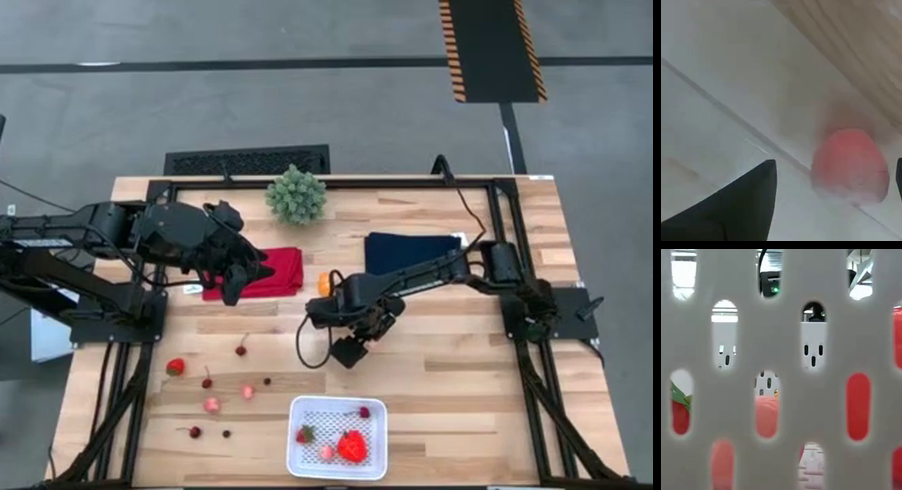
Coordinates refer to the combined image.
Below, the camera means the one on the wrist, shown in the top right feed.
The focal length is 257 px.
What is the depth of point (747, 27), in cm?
9.0
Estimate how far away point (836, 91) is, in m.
0.102
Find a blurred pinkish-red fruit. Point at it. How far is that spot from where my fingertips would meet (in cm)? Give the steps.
Where the fingertips would meet: at (837, 167), depth ≈ 10.9 cm
Blurred pinkish-red fruit: at (851, 166), depth ≈ 10.0 cm
Ahead = object depth − fingertip depth = 10.0 − 10.9 = -0.9 cm
Right of the fingertips ≈ 0.4 cm
Down from the fingertips ≈ -0.2 cm
Straight-line distance = √(ahead² + right² + down²) = √((-0.9)² + 0.4² + (-0.2)²) = 1.0 cm
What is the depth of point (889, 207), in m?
0.140
